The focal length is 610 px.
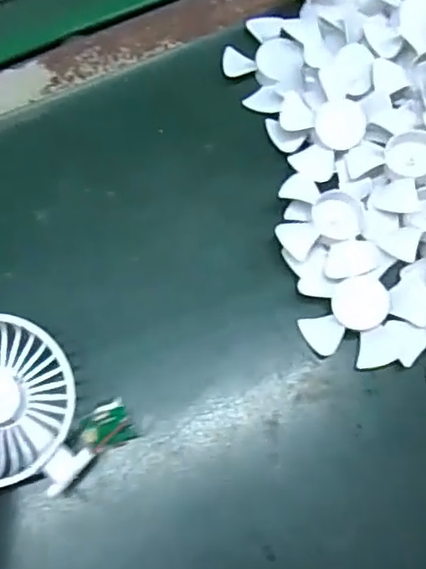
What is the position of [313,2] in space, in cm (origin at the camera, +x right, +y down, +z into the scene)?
(6.6, -18.7, 41.3)

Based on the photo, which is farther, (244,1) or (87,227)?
(244,1)

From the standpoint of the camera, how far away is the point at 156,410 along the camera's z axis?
355 millimetres

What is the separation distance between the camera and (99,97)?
0.412 m

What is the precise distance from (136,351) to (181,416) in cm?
4.7

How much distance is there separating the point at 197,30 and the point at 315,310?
21.6 cm

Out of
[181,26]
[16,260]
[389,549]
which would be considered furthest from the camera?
[181,26]

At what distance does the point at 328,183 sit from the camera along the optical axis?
1.260ft

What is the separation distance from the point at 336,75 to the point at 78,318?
0.223m

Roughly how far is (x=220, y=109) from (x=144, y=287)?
5.21 inches

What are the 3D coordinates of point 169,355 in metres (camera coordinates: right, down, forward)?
(-0.026, 0.043, 0.365)

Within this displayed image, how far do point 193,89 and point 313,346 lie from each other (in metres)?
0.189

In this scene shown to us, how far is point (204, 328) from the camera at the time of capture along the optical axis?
14.58 inches

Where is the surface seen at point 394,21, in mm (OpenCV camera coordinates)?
(117, -170, 406)

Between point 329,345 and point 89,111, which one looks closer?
point 329,345

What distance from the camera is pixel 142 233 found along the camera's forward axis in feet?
1.278

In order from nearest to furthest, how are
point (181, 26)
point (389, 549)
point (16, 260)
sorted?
point (389, 549)
point (16, 260)
point (181, 26)

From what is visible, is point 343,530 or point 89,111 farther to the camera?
point 89,111

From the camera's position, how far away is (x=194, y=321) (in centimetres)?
37.1

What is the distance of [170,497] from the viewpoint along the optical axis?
343 mm

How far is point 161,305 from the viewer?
37.4cm

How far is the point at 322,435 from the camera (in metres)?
0.357

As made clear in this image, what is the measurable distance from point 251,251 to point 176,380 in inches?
3.66
